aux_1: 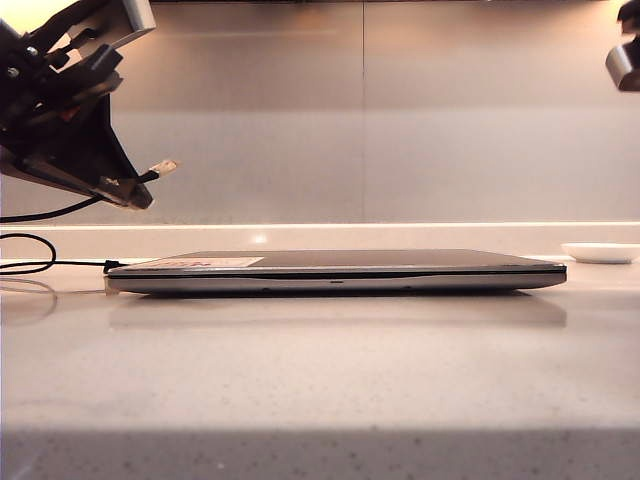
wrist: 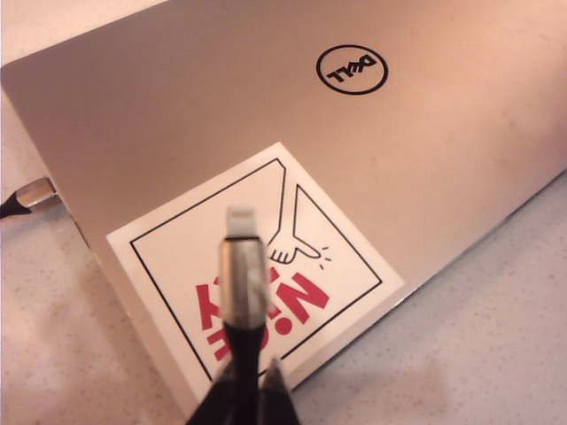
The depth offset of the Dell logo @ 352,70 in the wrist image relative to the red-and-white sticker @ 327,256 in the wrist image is 5.6 cm.
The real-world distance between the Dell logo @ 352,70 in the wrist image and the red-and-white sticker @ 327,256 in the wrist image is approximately 11.6 cm.
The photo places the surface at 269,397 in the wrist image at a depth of 8.2 cm.
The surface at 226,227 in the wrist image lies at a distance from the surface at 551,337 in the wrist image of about 15.0 cm.
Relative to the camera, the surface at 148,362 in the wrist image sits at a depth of 16.8 cm.
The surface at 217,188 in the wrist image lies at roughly 18.6 cm from the camera.
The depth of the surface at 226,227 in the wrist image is 17.5 cm.
